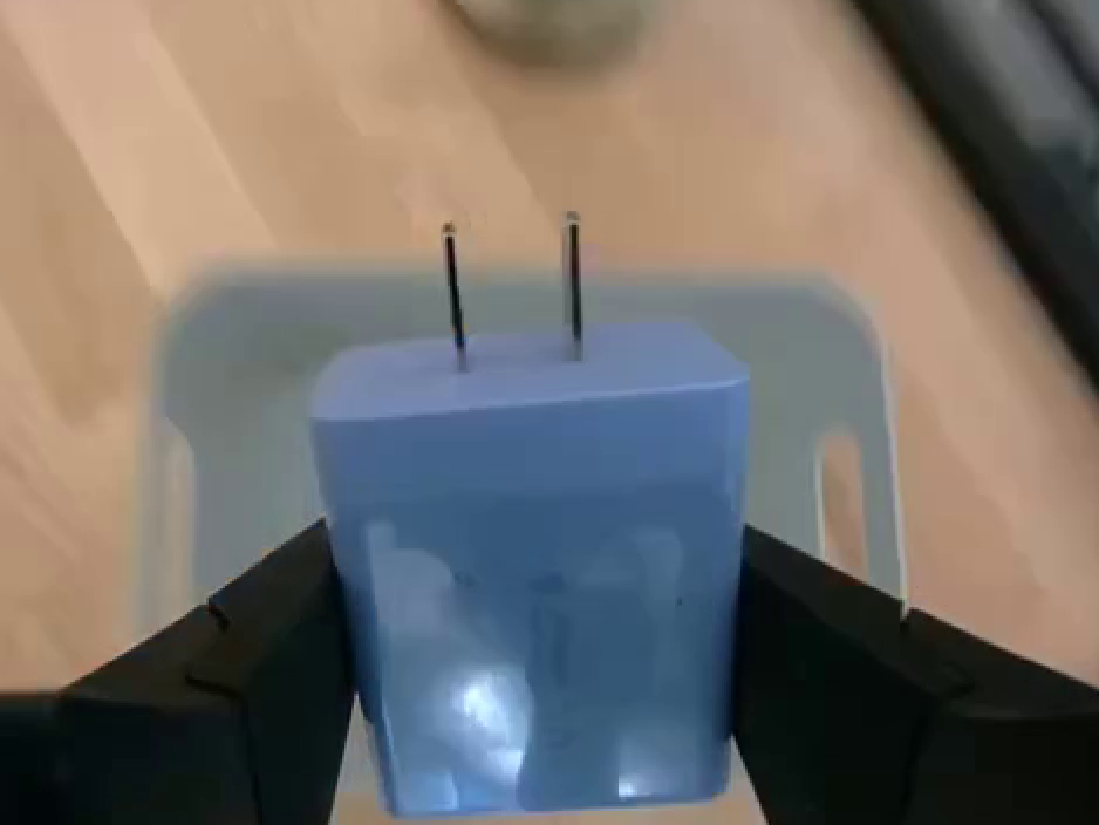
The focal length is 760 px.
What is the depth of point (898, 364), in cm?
29.1
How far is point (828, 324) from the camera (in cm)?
28.9
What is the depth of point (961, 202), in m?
0.301
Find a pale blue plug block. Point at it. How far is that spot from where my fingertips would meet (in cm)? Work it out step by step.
Where the fingertips would meet: pixel (527, 547), depth ≈ 10.9 cm
Pale blue plug block: pixel (535, 474), depth ≈ 7.7 cm
Ahead = object depth - fingertip depth = 7.7 - 10.9 = -3.2 cm
Right of the fingertips ≈ -0.2 cm
Down from the fingertips ≈ -1.3 cm
Total distance = √(ahead² + right² + down²) = √((-3.2)² + (-0.2)² + (-1.3)²) = 3.5 cm
